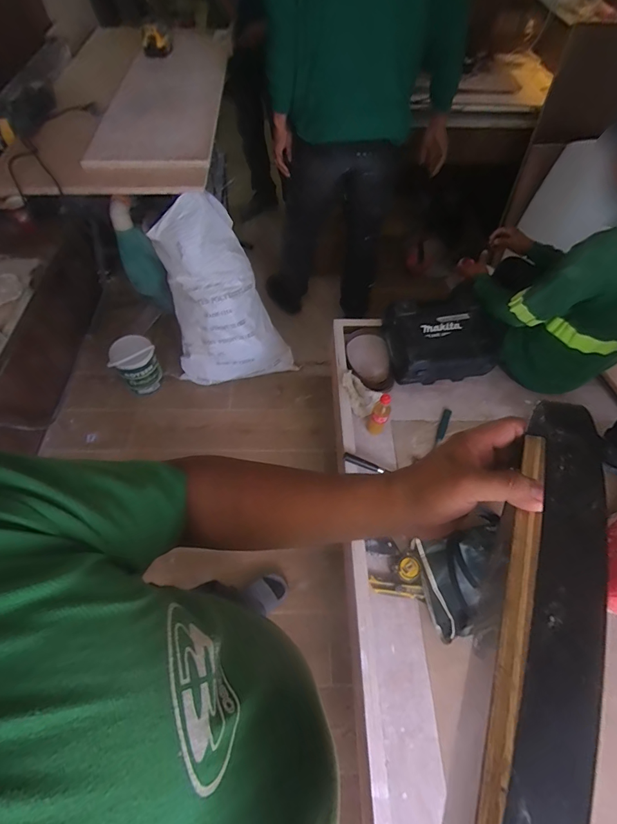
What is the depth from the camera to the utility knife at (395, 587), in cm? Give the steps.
Opposite edges: (369, 584), (423, 593)
Actual size across the view ≈ 14.5 cm
Size in pixels = √((423 − 369)² + (593 − 584)²) = 55 px
Focal length ≈ 390 px
Distance = focal length × actual size / size in pixels = 390 × 14.5 / 55 = 102.8 cm
